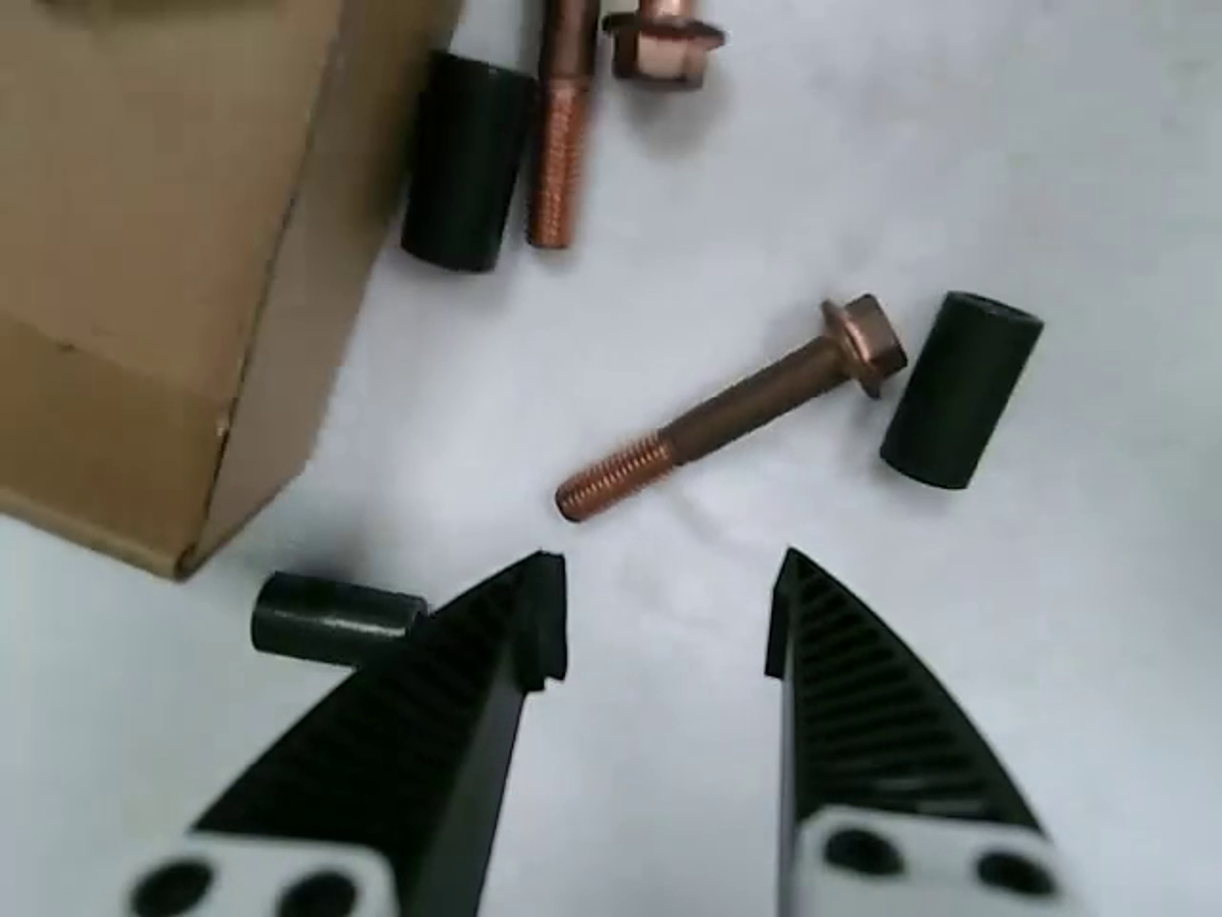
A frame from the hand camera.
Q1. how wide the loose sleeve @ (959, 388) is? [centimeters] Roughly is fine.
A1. 2

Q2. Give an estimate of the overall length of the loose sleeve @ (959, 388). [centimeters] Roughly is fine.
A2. 4

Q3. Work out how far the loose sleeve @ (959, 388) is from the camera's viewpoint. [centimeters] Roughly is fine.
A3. 17

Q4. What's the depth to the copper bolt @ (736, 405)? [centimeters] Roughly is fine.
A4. 18

